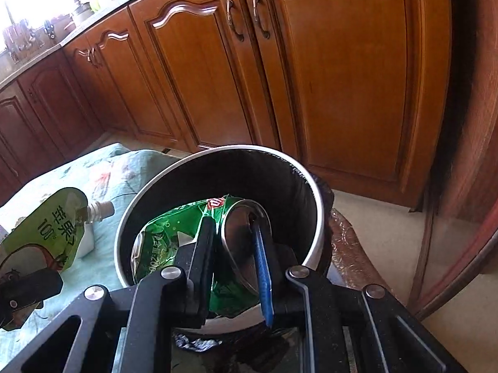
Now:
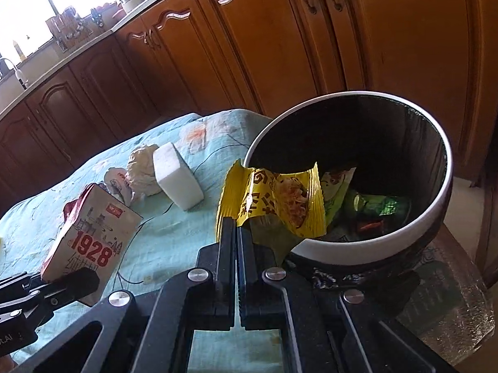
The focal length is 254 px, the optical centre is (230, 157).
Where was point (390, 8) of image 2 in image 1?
[321, 36]
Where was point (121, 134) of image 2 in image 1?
[67, 153]
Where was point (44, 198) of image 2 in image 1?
out of view
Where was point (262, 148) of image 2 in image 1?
[146, 202]
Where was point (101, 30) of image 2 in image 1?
[52, 42]
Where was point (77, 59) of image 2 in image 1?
[26, 74]
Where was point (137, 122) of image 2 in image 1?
[83, 140]
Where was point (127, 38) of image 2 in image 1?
[74, 54]
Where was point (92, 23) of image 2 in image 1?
[44, 35]
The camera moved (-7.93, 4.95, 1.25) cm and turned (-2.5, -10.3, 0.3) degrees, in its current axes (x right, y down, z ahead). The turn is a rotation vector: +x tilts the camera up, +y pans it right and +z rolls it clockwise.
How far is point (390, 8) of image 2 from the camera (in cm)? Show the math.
In image 1: (321, 36)
Lens distortion: too large to triangulate
Estimated depth ≈ 38.8 cm
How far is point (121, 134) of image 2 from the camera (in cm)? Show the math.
In image 1: (67, 153)
Lens distortion: too large to triangulate
Estimated depth ≈ 152.2 cm
